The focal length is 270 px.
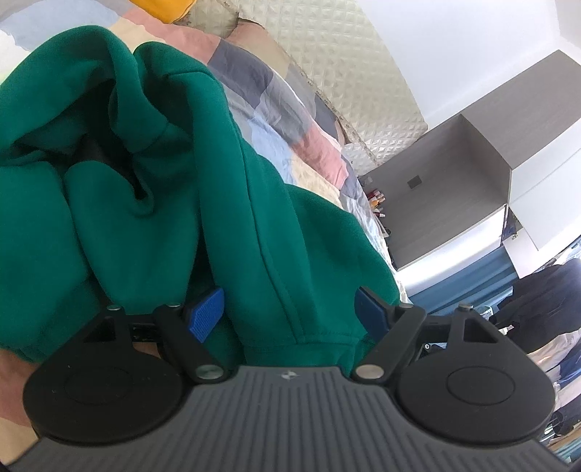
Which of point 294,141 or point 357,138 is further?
point 357,138

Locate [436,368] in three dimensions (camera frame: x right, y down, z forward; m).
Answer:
(0.038, 0.037, 0.057)

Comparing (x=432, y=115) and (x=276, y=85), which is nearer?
(x=276, y=85)

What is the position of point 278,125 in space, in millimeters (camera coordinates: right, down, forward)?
(-30, -272, 690)

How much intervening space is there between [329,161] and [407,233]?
1018 millimetres

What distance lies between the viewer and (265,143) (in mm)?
628

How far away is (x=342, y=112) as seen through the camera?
1.098m

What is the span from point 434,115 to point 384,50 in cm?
59.6

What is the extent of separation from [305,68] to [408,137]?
0.695m

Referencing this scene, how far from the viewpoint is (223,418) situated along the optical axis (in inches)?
1.76

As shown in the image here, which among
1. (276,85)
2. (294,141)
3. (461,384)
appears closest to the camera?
(461,384)

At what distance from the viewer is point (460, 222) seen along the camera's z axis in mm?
1387

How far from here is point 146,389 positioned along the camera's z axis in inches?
1.95

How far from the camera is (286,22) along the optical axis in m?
0.752

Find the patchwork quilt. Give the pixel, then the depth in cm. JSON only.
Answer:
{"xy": [276, 109], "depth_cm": 66.8}

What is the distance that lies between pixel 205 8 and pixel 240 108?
18.34 inches

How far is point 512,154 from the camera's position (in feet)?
3.145

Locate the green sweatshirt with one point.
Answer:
(153, 189)

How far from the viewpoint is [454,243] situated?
144.5 cm
